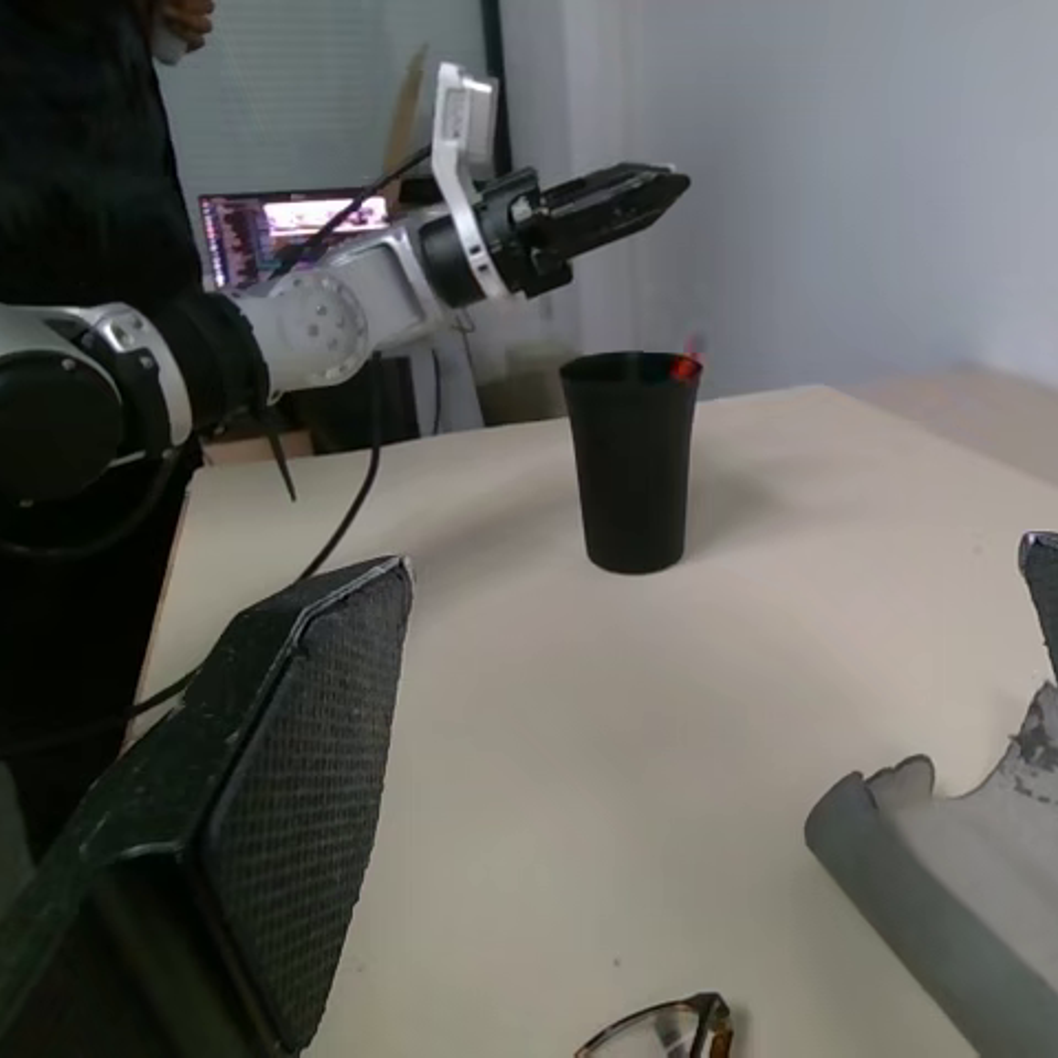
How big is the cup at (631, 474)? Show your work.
True size: about 13.2 cm
Edges: (631, 353), (631, 574)
Size in pixels = 574 - 353 = 221 px
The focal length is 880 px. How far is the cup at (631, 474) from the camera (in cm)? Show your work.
Depth = focal length * true size / size in pixels = 880 * 13.2 / 221 = 52.6 cm
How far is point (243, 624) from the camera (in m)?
0.074
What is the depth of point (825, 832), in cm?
29.6
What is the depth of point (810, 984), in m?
0.262
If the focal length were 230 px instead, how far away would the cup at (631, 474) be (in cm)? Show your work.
Depth = focal length * true size / size in pixels = 230 * 13.2 / 221 = 13.7 cm
